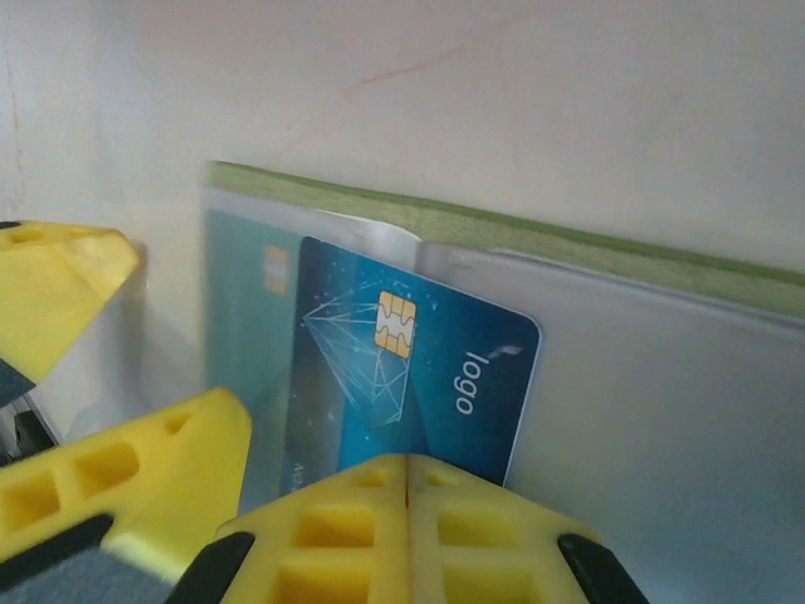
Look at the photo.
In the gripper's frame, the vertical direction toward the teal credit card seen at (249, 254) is up.
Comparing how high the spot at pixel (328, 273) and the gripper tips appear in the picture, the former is higher.
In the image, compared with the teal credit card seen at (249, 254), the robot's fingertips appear lower.
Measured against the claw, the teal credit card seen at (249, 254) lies left.
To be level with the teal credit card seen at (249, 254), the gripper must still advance 5.9 centimeters.
